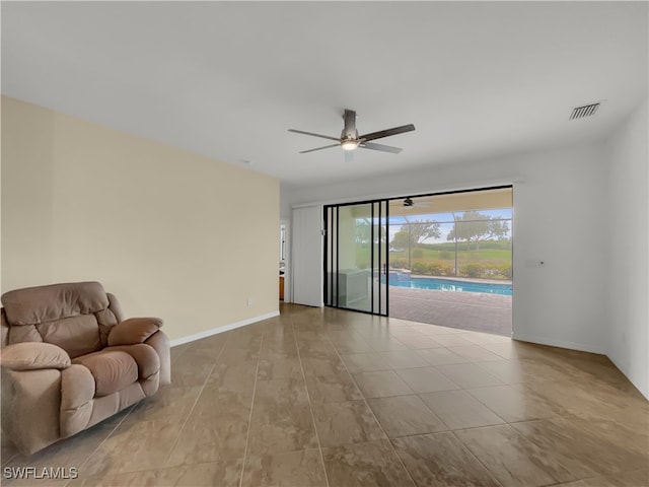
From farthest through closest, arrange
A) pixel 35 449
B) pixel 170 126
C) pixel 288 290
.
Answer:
1. pixel 288 290
2. pixel 170 126
3. pixel 35 449

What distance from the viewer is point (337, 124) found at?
9.39ft

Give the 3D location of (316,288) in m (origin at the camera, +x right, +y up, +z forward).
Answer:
(-0.17, -1.00, 5.88)

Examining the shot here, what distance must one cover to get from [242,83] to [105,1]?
894mm

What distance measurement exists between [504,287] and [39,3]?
441 inches

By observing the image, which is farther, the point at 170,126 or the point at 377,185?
the point at 377,185

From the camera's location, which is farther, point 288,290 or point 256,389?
point 288,290

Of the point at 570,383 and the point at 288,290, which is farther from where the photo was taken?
the point at 288,290

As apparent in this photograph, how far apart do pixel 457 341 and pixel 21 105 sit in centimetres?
552

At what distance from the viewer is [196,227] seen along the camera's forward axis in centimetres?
380

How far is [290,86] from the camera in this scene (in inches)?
86.7

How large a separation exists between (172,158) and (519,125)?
422cm

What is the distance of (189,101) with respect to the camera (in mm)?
2457

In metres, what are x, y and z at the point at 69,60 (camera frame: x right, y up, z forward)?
(-1.84, 1.32, 1.92)

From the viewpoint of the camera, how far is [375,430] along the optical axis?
6.26 feet

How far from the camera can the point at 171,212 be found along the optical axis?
3.52 meters

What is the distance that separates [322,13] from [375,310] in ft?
15.5

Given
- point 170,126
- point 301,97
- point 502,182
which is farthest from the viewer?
point 502,182

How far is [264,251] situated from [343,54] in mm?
3602

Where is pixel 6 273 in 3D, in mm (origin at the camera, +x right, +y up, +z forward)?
(-2759, -260, 2303)

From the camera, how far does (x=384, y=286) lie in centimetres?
528

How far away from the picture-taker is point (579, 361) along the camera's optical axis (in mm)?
3086

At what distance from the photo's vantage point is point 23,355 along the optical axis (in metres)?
1.62
